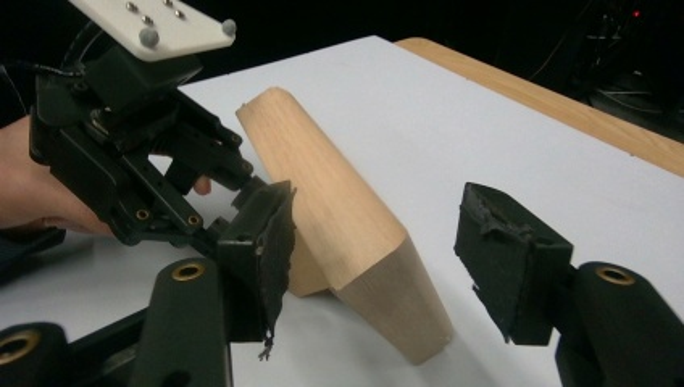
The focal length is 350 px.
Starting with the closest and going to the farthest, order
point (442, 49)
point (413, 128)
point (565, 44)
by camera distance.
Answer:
point (413, 128), point (442, 49), point (565, 44)

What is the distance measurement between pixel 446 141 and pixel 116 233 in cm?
29.0

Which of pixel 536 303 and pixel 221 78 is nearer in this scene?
pixel 536 303

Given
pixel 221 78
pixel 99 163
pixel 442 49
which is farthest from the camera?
pixel 442 49

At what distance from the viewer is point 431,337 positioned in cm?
17.2

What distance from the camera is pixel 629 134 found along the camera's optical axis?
0.385 meters

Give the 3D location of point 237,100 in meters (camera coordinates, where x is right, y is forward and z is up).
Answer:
(-0.125, 0.425, 0.112)

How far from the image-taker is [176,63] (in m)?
0.164

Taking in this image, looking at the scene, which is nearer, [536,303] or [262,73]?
[536,303]

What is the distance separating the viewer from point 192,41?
0.154 metres

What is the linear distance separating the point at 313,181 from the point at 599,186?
0.922 feet

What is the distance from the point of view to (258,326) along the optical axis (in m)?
0.074

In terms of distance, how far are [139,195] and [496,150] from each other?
0.300 metres

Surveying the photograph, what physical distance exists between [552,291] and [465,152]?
281 millimetres

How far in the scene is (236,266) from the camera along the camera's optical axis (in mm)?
69

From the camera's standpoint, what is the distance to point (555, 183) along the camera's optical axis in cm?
30.0

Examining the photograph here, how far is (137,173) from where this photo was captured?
16.6 cm

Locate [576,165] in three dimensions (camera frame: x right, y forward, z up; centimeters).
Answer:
(21.3, 31.6, 2.5)

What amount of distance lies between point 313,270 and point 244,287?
132 millimetres

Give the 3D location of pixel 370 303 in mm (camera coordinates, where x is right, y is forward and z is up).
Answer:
(10, 118, -37)

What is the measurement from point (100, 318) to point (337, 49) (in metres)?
0.461

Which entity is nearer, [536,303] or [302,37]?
[536,303]

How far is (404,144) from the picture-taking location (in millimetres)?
347
